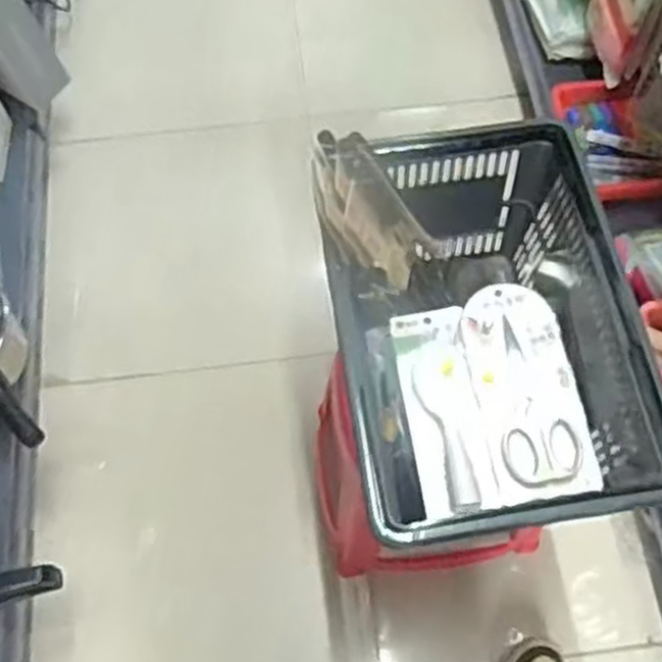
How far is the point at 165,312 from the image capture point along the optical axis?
177.5cm

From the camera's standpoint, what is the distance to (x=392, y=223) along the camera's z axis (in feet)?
3.193

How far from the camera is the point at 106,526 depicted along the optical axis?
1562 mm

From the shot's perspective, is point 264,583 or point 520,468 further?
point 264,583

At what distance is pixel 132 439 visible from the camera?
160.6cm

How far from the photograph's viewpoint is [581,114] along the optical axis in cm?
155.0

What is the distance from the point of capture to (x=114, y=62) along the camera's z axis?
2.439 m

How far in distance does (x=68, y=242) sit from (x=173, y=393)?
17.50 inches

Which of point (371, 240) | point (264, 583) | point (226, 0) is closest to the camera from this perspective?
point (371, 240)

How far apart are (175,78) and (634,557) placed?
1878 mm

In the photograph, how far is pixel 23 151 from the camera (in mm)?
1581

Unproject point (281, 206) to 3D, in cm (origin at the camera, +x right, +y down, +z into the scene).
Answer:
(-10.1, -25.5, 164.2)

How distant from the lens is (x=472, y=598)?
58.01 inches

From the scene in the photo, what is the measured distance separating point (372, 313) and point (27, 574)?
617 millimetres

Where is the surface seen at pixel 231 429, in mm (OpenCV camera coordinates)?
(-203, 199, 1674)

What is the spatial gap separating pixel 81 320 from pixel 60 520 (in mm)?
467

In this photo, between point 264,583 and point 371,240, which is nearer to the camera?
point 371,240

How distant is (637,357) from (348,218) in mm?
342

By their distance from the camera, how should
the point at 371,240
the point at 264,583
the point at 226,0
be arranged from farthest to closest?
the point at 226,0 > the point at 264,583 > the point at 371,240

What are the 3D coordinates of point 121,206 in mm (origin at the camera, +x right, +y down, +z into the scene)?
(-457, -275, 1780)

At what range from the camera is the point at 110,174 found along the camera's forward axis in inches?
69.81

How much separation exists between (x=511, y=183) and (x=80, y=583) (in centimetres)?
106.8
